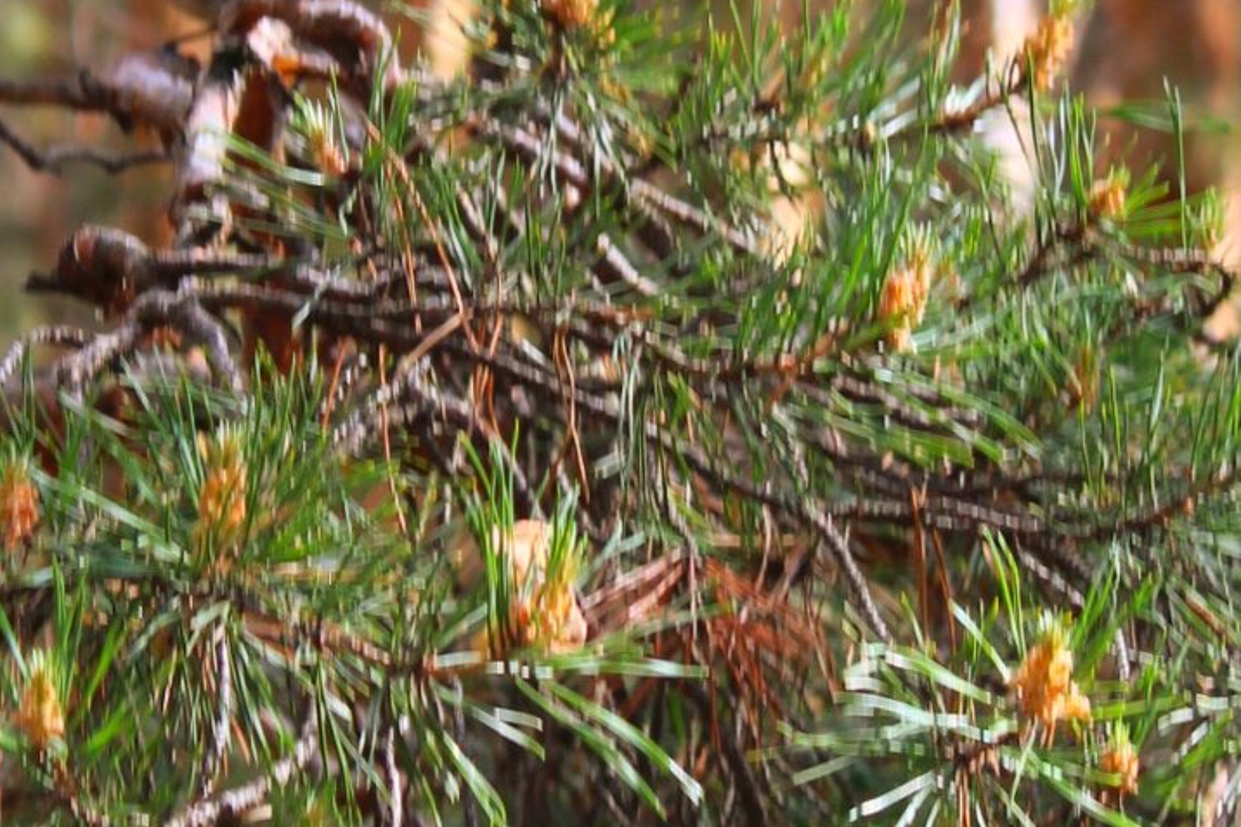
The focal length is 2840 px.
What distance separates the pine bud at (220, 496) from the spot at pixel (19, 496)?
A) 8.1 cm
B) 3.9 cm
A

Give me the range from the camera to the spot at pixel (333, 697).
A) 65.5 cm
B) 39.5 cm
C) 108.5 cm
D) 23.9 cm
C

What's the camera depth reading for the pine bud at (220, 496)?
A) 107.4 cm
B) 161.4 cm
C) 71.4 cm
A

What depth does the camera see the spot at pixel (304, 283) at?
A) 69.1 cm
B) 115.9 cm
B

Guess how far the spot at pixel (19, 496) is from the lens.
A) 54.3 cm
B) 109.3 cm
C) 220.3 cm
B

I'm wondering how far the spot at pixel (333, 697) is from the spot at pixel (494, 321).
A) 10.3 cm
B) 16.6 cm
B

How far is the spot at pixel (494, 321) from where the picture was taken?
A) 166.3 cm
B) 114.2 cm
B

